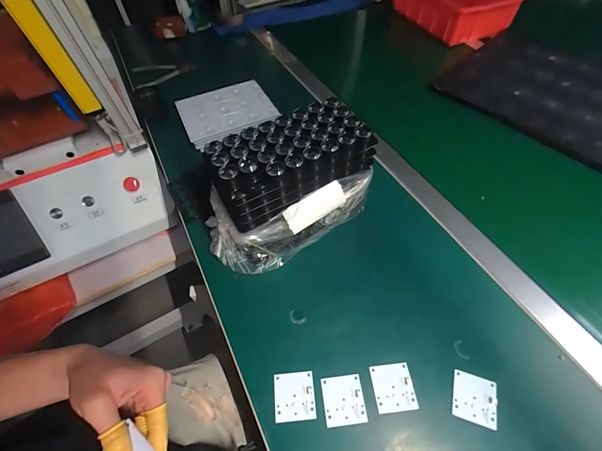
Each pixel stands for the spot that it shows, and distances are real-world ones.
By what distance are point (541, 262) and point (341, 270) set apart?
340mm

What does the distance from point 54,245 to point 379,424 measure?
0.65m

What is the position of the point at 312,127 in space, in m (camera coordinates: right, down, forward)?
(0.014, -0.119, 0.368)

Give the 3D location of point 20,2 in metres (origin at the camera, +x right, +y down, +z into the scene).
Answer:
(-0.351, -0.279, 0.378)

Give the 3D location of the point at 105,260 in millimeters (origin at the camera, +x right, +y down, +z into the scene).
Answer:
(-464, 84, 719)

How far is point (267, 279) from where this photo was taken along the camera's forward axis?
0.42 m

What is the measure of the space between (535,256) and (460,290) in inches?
7.96

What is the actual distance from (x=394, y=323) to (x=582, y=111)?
1.848 ft

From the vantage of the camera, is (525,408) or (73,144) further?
(73,144)

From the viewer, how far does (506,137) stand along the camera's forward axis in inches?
22.69

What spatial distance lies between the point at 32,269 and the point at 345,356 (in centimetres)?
63.0

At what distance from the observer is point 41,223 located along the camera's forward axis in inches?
22.88

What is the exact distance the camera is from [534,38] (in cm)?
105.6

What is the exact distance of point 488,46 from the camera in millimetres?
695

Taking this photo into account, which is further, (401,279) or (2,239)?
(2,239)

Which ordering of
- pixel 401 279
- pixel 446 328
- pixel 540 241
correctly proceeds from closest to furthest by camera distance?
pixel 446 328 < pixel 401 279 < pixel 540 241

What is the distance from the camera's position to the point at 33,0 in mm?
384

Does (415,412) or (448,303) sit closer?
(415,412)

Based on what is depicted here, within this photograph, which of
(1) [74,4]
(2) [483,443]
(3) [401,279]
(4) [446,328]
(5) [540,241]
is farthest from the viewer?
(1) [74,4]

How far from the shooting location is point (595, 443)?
30.1cm

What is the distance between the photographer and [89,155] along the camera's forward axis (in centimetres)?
59.9

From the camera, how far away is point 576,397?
0.32 m

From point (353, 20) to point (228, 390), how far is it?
1121 mm
